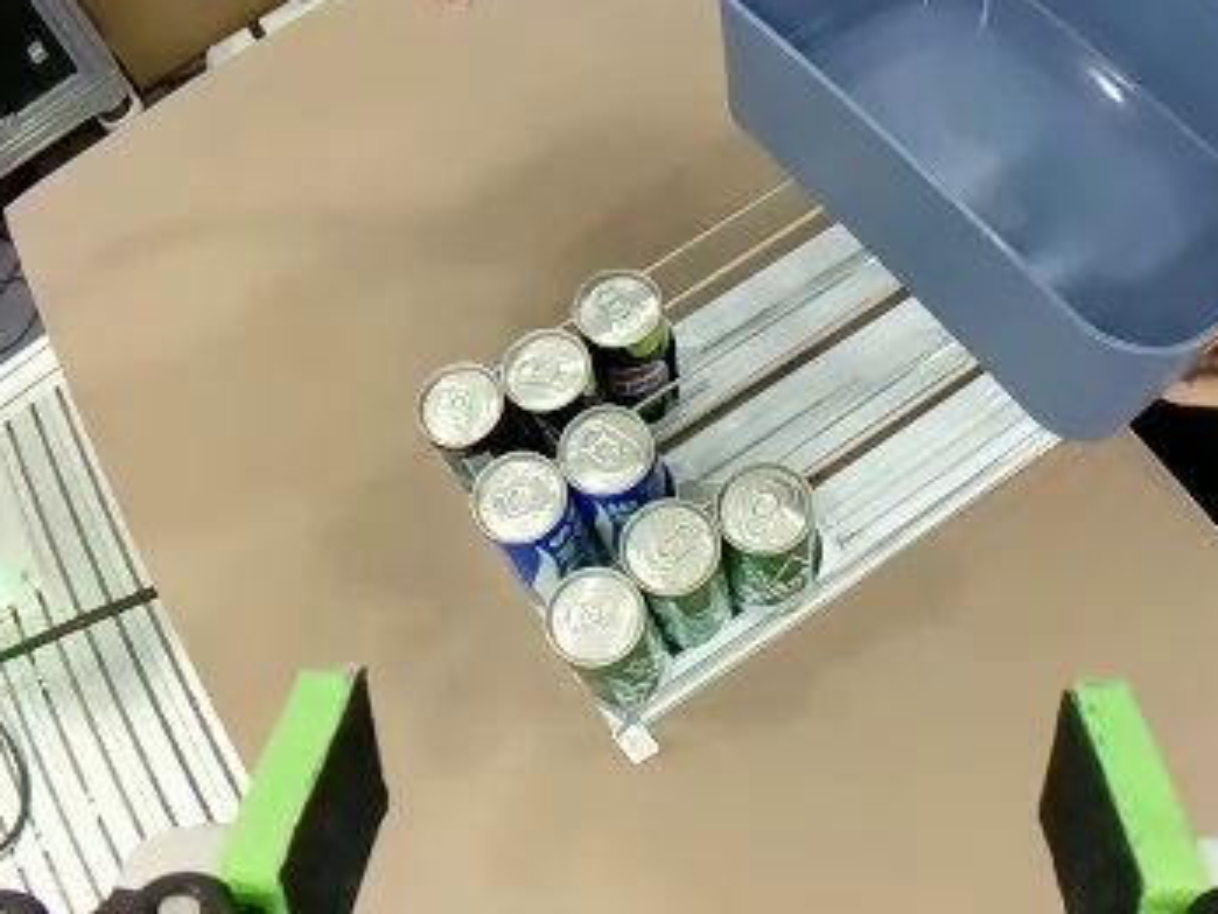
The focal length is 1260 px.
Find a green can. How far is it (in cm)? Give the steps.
Pixel: (603, 639)
Opposite edges: (575, 667), (642, 606)
Span in pixels = √((642 − 575)² + (667 − 606)²) = 91 px
Physical span ≈ 4.6 cm
Depth = focal length × physical span / span in pixels = 1260 × 4.6 / 91 = 63.7 cm
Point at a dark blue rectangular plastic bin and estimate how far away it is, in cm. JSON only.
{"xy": [1016, 96], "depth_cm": 62.9}
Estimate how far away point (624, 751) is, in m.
0.732
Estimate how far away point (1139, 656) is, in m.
0.724
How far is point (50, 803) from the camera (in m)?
0.877
